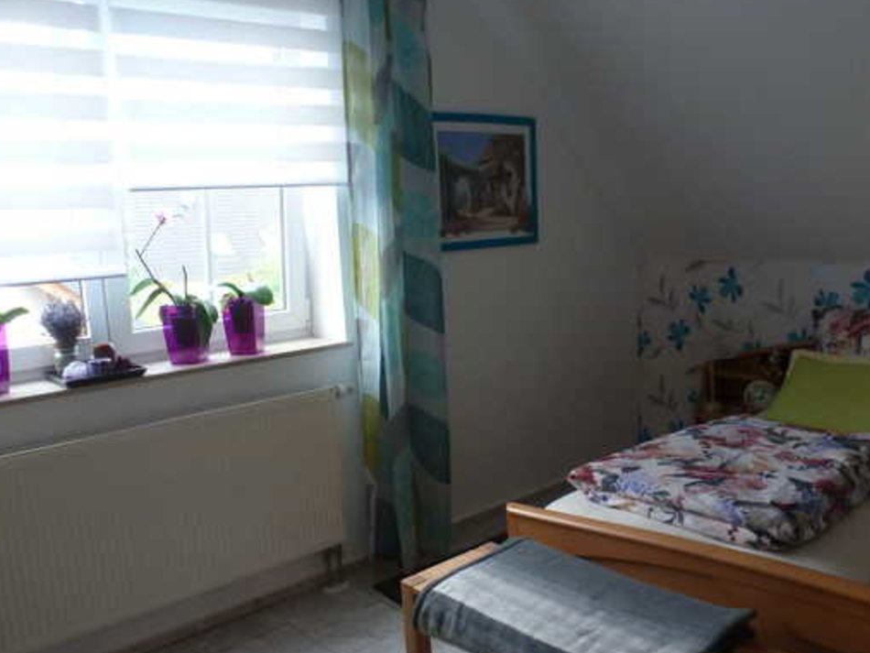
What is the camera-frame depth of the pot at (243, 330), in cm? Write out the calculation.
Opposite edges: (243, 297), (243, 356)
True size across the line of sight ≈ 21.3 cm
Size in pixels = 356 − 297 = 59 px
Focal length ≈ 760 px
Distance from the camera = focal length × true size / size in pixels = 760 × 21.3 / 59 = 274.4 cm
